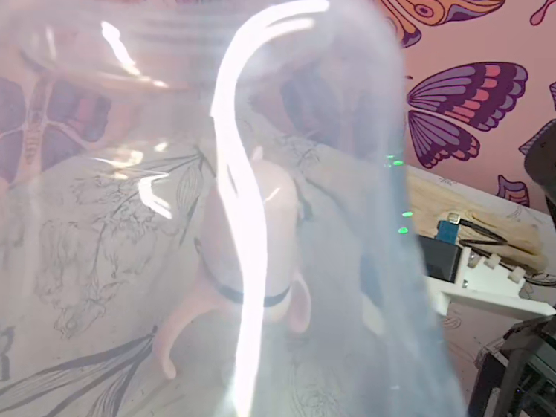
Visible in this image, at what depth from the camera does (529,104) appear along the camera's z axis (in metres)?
0.70

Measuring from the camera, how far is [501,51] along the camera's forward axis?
2.263ft

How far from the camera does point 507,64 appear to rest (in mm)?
692

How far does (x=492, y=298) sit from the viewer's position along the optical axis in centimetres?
35.5

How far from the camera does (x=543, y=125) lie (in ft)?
2.31

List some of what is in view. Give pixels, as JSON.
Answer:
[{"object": "bottle", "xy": [182, 134]}]

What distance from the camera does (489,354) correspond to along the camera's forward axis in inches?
13.21

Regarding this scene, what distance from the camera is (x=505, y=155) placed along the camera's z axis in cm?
74.0

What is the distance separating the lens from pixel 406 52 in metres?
0.74
